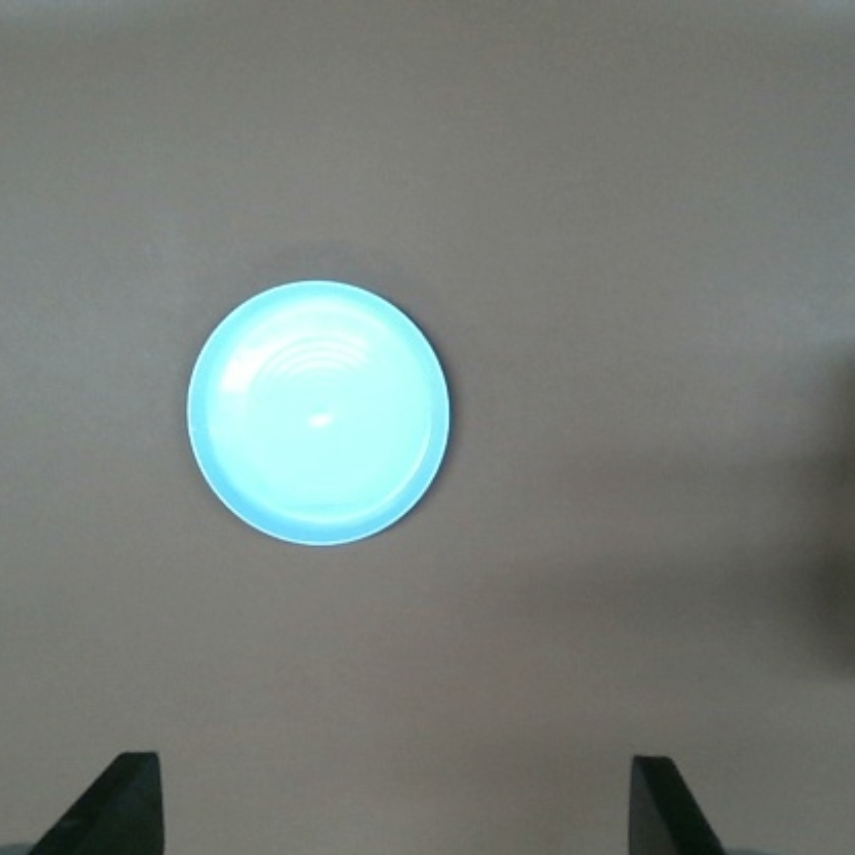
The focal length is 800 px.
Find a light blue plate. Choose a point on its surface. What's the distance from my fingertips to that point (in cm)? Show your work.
Where the fingertips would meet: at (395, 801), depth ≈ 16.4 cm
Light blue plate: at (318, 390), depth ≈ 56.9 cm
Forward = object depth − fingertip depth = 56.9 − 16.4 = 40.5 cm
Right of the fingertips ≈ -8.0 cm
Down from the fingertips ≈ -14.1 cm
Distance = √(forward² + right² + down²) = √(40.5² + (-8.0)² + (-14.1)²) = 43.6 cm
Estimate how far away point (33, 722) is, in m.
0.610
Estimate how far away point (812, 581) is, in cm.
58.6
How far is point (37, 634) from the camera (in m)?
0.602
